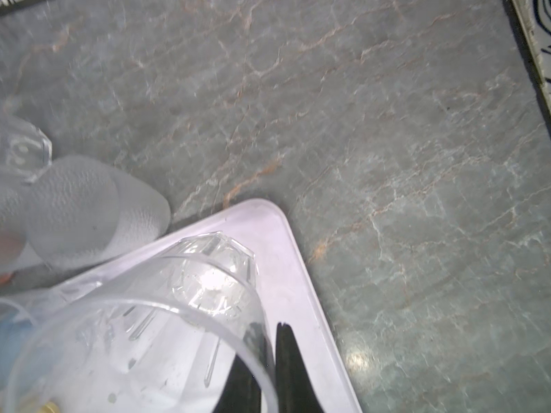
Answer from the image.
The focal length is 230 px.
What depth would a depth sensor at the camera report for the spot at (127,152) (millimeters)?
Answer:
roughly 265 mm
Estimate depth: the spot at (191,18). Answer in millimeters.
Answer:
roughly 273 mm
Could you work out the distance between the spot at (195,45) and the spot at (388,346) (millimeters)?
Answer:
roughly 378 mm
So how far away from us is the spot at (388,346) in this picture (millimeters)?
Answer:
roughly 240 mm
The spot at (428,314) is less than 200 mm from camera, true?
Answer:
no
How far away from the viewer does the spot at (195,45) sit (millimeters)?
Answer:
roughly 270 mm
